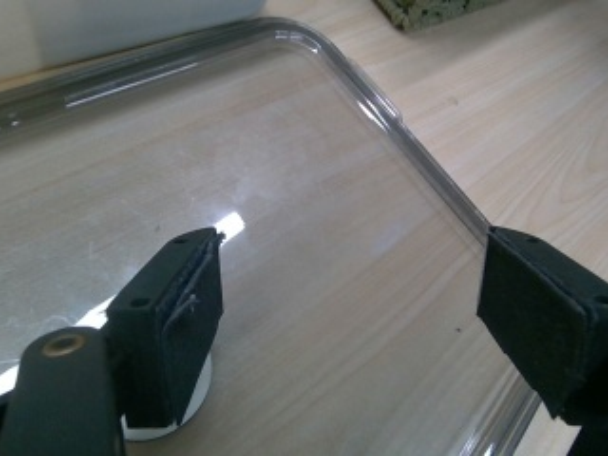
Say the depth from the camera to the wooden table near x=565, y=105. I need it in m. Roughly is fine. 0.27
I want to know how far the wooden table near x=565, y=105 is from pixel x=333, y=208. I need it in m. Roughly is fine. 0.20
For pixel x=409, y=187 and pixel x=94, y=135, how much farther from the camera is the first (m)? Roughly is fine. 0.04
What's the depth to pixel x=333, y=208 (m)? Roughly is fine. 0.17
